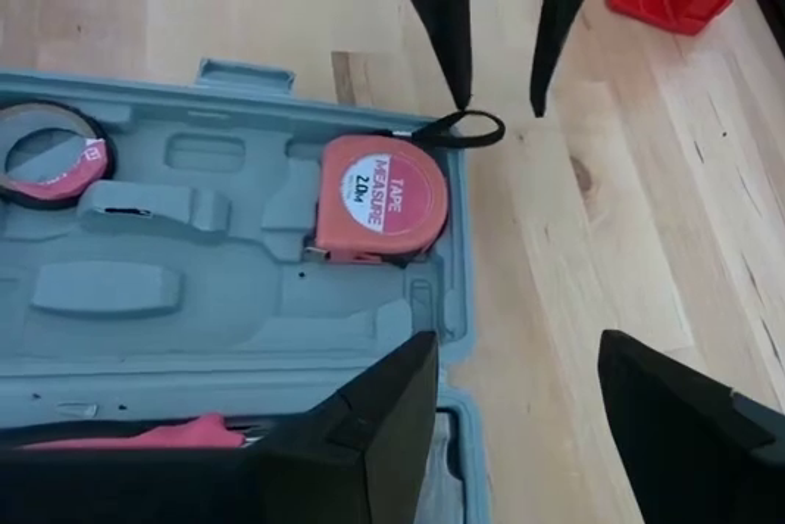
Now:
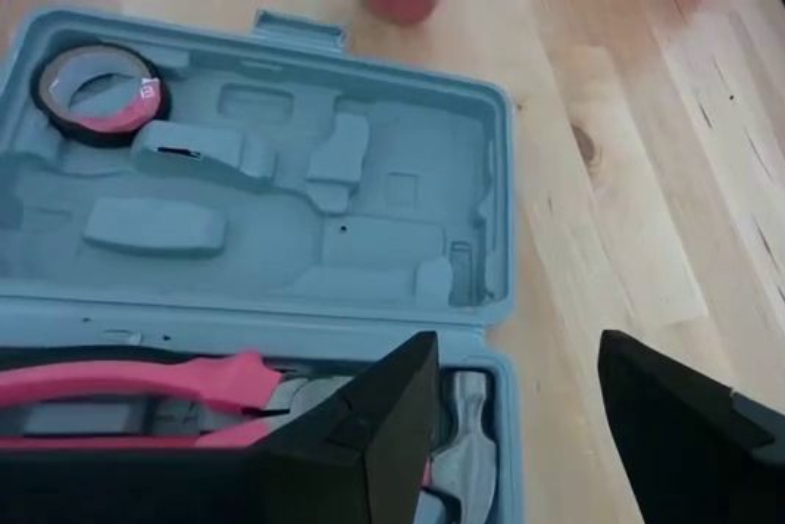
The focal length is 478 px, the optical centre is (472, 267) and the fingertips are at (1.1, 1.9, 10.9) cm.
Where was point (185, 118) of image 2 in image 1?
[132, 172]
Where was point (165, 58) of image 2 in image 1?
[107, 113]
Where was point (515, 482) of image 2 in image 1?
[482, 519]
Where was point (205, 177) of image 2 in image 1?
[156, 232]
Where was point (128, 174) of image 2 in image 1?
[75, 235]
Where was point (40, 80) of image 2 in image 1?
out of view
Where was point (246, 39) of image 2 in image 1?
[189, 89]
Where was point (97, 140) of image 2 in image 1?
[41, 204]
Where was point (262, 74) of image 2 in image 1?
[210, 122]
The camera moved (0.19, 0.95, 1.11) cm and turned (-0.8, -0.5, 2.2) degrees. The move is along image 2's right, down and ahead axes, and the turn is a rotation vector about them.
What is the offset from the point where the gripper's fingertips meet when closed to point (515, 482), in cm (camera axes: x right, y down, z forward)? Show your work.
Same point in image 1: (482, 519)
Lens distortion: too large to triangulate
Depth ≈ 17.5 cm
Right of the camera = (x - centre x) * depth / focal length = (515 - 472) * 17.5 / 478 = 1.6 cm
Down from the camera = (y - centre y) * depth / focal length = (482 - 267) * 17.5 / 478 = 7.9 cm
Offset = (right, down, depth) - fingertips = (1.6, 7.9, 17.5) - (1.1, 1.9, 10.9) = (0.5, 6.0, 6.6) cm
Would the fingertips close on that exact spot? no
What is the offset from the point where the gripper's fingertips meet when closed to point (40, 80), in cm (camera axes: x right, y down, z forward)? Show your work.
Same point in image 1: out of view, so can't triangulate
Depth ≈ 18.7 cm
Right of the camera ≈ -17.1 cm
Down from the camera ≈ -7.4 cm
Offset = (right, down, depth) - fingertips = (-17.1, -7.4, 18.7) - (1.1, 1.9, 10.9) = (-18.2, -9.3, 7.8) cm
Would the fingertips close on that exact spot? no
